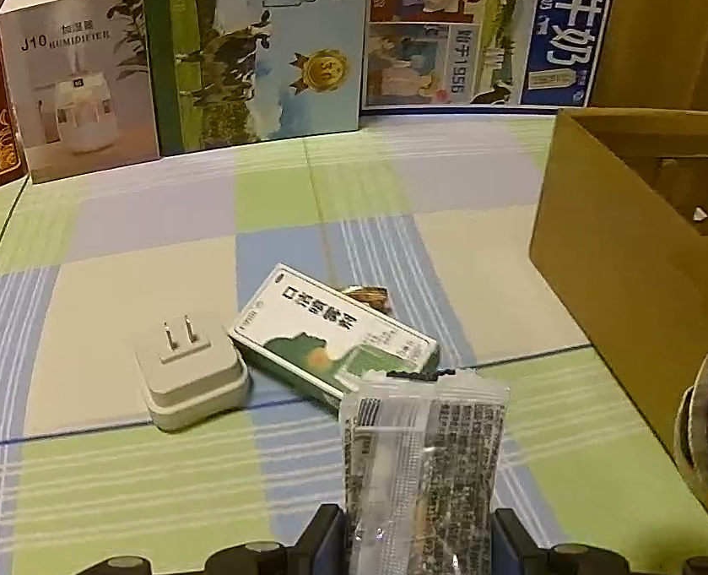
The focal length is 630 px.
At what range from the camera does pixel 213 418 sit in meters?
0.354

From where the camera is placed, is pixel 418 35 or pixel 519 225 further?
pixel 418 35

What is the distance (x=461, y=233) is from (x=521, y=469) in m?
0.223

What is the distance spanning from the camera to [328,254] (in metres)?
0.472

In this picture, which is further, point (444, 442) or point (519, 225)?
point (519, 225)

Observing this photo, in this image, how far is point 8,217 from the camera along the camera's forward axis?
20.27 inches

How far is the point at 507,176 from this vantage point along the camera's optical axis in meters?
0.575

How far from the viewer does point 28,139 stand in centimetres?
52.5

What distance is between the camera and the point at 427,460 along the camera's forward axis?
0.142 metres

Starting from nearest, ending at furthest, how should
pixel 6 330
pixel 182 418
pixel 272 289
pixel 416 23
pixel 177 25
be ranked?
pixel 182 418
pixel 272 289
pixel 6 330
pixel 177 25
pixel 416 23

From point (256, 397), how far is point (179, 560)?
0.367ft

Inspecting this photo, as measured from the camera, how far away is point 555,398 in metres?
0.368

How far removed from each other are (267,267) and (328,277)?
0.047m

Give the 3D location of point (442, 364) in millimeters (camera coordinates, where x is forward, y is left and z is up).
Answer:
(389, -55, -48)

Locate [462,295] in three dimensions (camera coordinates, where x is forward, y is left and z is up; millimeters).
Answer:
(439, -76, -5)

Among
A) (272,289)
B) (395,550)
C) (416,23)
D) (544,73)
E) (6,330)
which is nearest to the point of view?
(395,550)

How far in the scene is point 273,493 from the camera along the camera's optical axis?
12.41 inches

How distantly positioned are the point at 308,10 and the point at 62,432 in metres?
0.407

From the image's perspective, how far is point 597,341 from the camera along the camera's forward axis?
39.6 centimetres

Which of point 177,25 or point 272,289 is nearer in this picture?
point 272,289

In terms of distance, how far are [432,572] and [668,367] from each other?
0.827 feet

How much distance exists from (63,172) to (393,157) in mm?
318

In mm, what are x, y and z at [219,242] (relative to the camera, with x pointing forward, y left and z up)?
(482, 104, 36)
